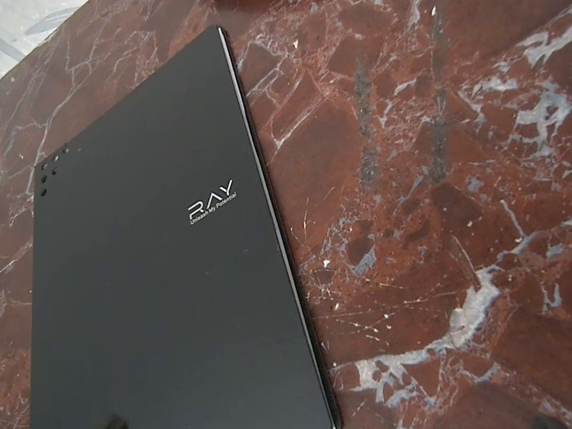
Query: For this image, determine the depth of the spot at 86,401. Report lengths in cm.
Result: Looks like 32.1 cm.
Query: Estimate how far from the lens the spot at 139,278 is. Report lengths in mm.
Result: I'd say 328 mm.
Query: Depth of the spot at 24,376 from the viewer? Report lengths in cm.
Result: It's about 38.1 cm away.
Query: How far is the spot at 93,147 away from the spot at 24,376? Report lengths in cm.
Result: 19.9 cm
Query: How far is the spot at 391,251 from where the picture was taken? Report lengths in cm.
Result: Estimated at 21.9 cm.
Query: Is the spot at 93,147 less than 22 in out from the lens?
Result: Yes
